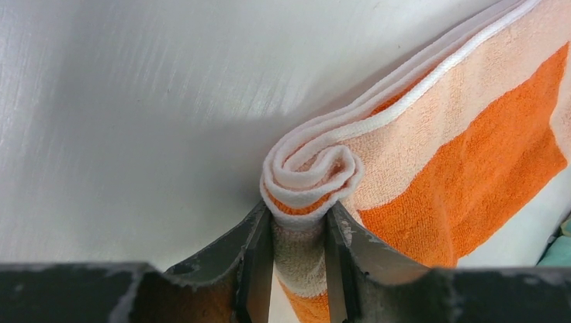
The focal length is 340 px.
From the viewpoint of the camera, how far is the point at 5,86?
8.6 centimetres

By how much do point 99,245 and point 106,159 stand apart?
31 millimetres

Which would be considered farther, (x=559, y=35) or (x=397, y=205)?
(x=559, y=35)

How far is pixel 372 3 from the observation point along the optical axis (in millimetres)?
140

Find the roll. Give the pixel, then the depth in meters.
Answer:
[309, 167], 0.140 meters

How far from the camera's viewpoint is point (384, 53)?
15.6 centimetres

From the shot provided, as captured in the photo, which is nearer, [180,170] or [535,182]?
[180,170]

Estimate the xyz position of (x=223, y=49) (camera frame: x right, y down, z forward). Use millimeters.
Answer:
(-20, -37, 112)

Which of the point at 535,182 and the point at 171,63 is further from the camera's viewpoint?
the point at 535,182

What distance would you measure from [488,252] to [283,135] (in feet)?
1.11

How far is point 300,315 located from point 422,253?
0.297ft

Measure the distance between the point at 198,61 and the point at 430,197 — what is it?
5.96 inches

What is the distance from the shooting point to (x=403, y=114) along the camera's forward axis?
158 millimetres

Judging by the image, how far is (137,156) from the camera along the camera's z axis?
0.11 meters

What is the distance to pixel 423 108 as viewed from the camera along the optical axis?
0.17 meters

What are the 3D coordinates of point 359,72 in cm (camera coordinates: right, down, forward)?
(3.4, -4.1, 15.1)

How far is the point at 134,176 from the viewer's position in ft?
0.37

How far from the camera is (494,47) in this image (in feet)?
0.60
